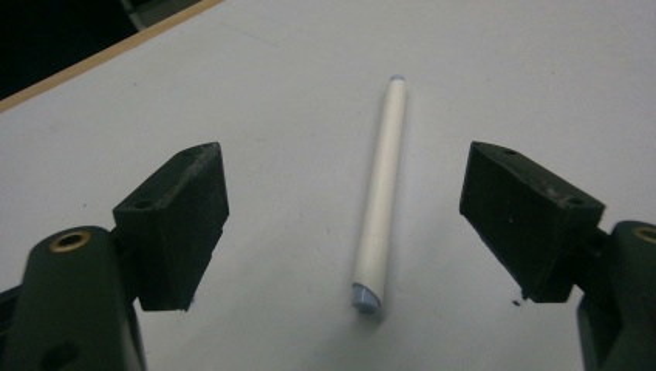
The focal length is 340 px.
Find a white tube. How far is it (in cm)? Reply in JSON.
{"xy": [370, 274], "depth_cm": 13.7}
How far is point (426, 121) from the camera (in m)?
0.200
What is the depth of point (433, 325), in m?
0.128
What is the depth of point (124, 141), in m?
0.247
